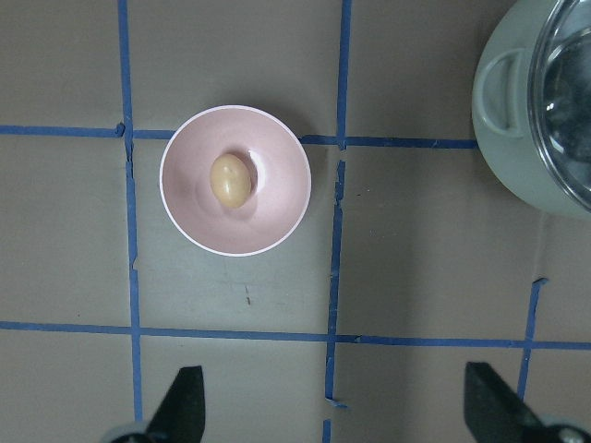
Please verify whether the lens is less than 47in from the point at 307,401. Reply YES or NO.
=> YES
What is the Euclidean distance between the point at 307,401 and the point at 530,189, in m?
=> 0.357m
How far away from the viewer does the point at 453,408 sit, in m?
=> 0.536m
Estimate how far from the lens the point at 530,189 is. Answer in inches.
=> 15.6in
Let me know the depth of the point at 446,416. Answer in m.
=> 0.539m
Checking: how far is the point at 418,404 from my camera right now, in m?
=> 0.536m
